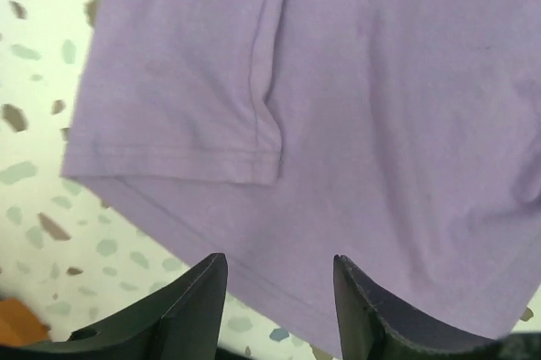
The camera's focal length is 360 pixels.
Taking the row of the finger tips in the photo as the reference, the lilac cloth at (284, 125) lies above it.
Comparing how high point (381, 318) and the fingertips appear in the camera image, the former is lower.
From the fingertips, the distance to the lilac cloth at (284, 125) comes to 0.105 meters.
